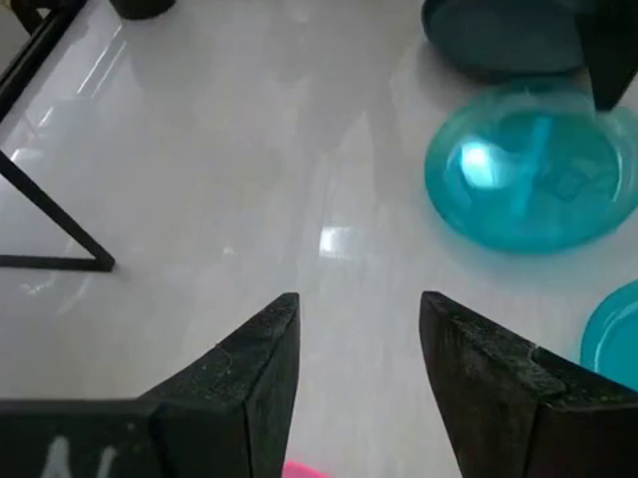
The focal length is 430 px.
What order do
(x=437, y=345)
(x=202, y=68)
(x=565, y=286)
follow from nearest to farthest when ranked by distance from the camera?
1. (x=437, y=345)
2. (x=565, y=286)
3. (x=202, y=68)

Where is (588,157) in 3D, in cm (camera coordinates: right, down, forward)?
(23.0, -7.0, 36.3)

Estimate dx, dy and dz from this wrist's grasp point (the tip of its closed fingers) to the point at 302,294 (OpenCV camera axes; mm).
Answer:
(-24, 21, 215)

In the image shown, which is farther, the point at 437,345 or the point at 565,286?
the point at 565,286

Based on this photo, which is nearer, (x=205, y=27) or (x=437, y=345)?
(x=437, y=345)

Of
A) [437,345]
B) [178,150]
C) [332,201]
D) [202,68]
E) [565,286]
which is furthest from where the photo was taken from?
[202,68]

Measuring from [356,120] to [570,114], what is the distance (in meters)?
0.20

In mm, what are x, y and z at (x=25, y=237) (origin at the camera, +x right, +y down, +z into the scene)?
(-259, -2, 380)

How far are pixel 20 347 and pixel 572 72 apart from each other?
0.53m

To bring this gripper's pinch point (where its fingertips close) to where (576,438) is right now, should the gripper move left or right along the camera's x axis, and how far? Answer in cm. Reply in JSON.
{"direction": "right", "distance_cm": 2.0}

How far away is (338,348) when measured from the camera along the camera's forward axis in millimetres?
299

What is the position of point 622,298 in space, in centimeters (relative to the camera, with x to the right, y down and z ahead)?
(21.2, 4.1, 29.5)

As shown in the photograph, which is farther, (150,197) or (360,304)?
(150,197)

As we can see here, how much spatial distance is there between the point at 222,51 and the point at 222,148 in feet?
0.51

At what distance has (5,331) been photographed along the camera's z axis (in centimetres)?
33.2

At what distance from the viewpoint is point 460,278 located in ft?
1.04

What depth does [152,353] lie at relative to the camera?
311 millimetres

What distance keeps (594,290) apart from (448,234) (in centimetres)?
10.9

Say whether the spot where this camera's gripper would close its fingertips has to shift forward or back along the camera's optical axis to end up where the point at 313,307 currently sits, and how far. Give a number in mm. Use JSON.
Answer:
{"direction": "forward", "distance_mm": 208}

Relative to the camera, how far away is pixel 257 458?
6.6cm

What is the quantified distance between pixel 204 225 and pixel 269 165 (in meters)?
0.08

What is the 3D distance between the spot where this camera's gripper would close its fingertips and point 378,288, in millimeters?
214

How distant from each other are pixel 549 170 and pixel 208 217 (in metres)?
0.29

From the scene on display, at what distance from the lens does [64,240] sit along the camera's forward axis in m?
0.37

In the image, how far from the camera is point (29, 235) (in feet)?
1.25

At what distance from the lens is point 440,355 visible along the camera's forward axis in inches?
3.63

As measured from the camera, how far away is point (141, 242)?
364 millimetres
